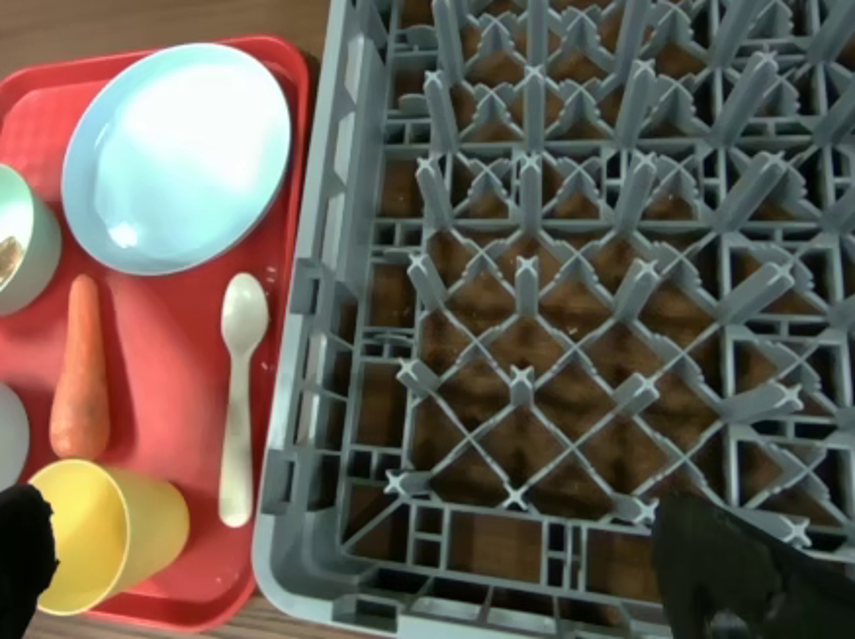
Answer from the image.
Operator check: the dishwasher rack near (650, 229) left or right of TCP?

Right.

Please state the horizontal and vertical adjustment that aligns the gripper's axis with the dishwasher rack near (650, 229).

Right by 17.2 cm; down by 5.1 cm.

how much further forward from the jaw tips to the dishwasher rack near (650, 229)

Approximately 27.6 cm.

